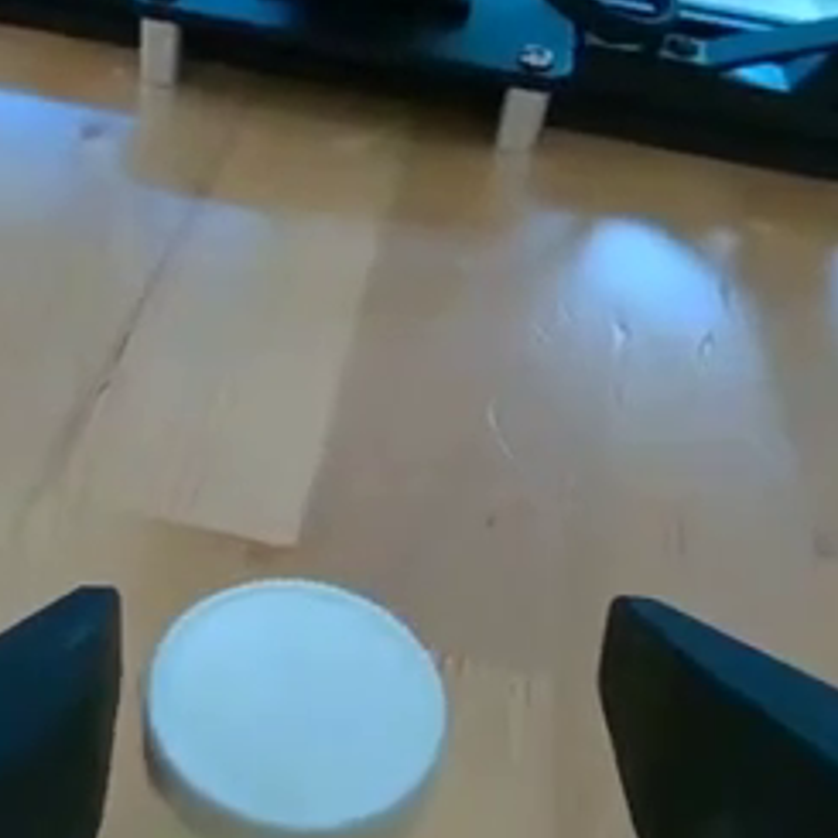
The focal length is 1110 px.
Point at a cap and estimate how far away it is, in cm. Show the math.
Location: (299, 699)
Edge pixels: (145, 719), (442, 719)
Size in pixels = 442 - 145 = 297 px
True size ~ 2.6 cm
Distance from the camera = focal length * true size / size in pixels = 1110 * 2.6 / 297 = 9.7 cm
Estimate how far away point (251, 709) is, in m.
0.095
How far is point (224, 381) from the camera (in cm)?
22.5
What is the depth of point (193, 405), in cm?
21.9
